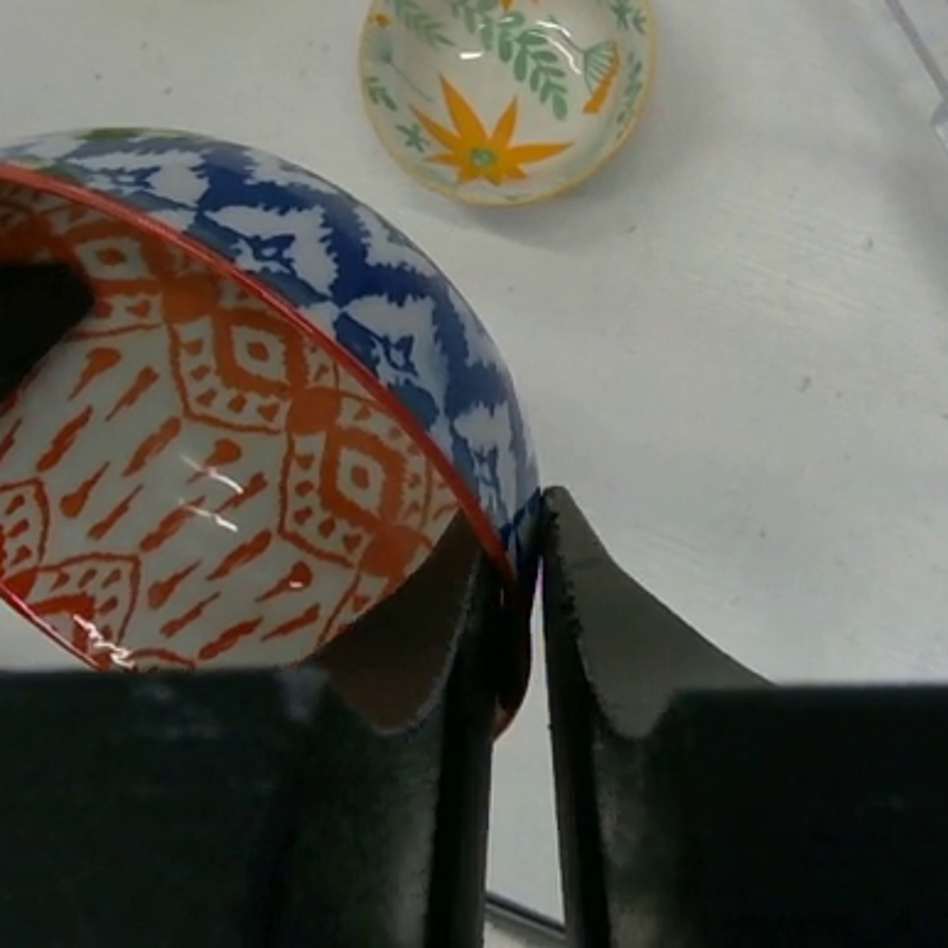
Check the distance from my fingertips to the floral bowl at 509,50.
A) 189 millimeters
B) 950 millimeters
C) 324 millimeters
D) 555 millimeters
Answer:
C
